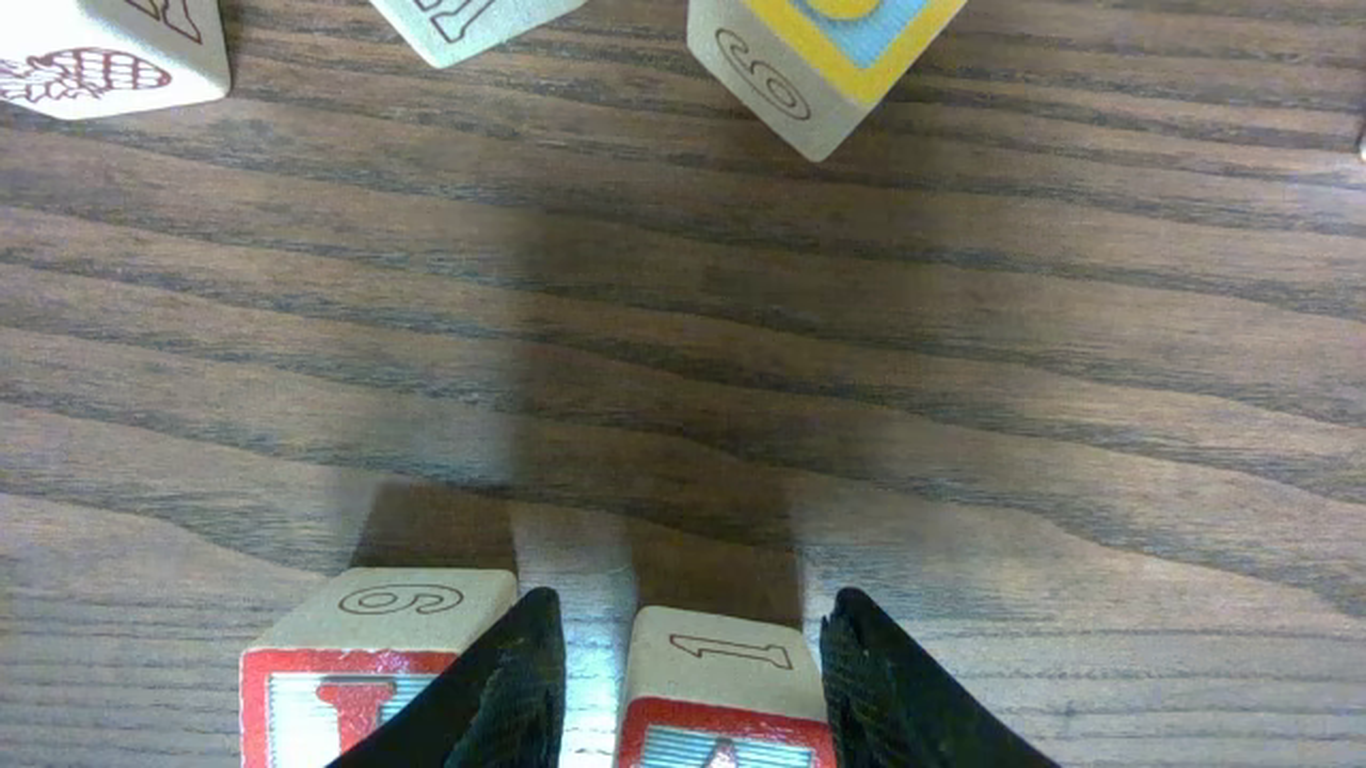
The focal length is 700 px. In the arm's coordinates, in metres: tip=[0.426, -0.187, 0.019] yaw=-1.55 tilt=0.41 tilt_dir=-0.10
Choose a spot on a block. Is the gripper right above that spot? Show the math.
Block: at (353, 653)
Going straight down, the gripper lands at: (674, 572)
Gap right in the picture: about -0.041 m
Gap up in the picture: about 0.000 m
Picture right, in the arm's axes = (cos(yaw), sin(yaw)) = (cos(-1.55), sin(-1.55)) = (0.021, -1.000)
Picture up, in the arm's axes = (-sin(yaw), cos(yaw)) = (1.000, 0.021)
Move = gap right * picture right + gap up * picture up = -0.041 * (0.021, -1.000) + 0.000 * (1.000, 0.021) = (-0.001, 0.041) m
Target = tip + move = (0.426, -0.187) + (-0.001, 0.041) = (0.425, -0.146) m
Length of the move = sqrt((-0.001)^2 + 0.041^2) = 0.041 m
Lined up (within 0.02 m)? 0.041 >= 0.02, so no
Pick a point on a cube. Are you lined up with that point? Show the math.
Cube: at (722, 707)
Going straight down, the gripper lands at: (674, 572)
Gap right in the picture: about 0.006 m
Gap up in the picture: about -0.008 m
Picture right, in the arm's axes = (cos(yaw), sin(yaw)) = (cos(-1.55), sin(-1.55)) = (0.021, -1.000)
Picture up, in the arm's axes = (-sin(yaw), cos(yaw)) = (1.000, 0.021)
Move = gap right * picture right + gap up * picture up = 0.006 * (0.021, -1.000) + (-0.008) * (1.000, 0.021) = (-0.008, -0.006) m
Target = tip + move = (0.426, -0.187) + (-0.008, -0.006) = (0.418, -0.193) m
Length of the move = sqrt((-0.008)^2 + (-0.006)^2) = 0.010 m
Lined up (within 0.02 m)? 0.010 < 0.02, so yes
